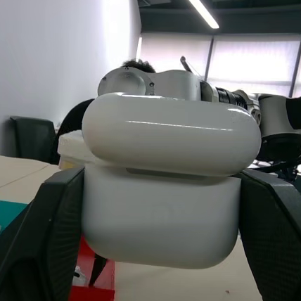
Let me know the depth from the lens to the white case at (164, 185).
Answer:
0.084 m
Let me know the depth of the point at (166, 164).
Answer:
0.081 m
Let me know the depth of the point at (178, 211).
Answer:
0.083 m
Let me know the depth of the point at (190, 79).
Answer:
0.243 m
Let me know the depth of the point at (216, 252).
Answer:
0.083 m
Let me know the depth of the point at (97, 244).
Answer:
0.086 m
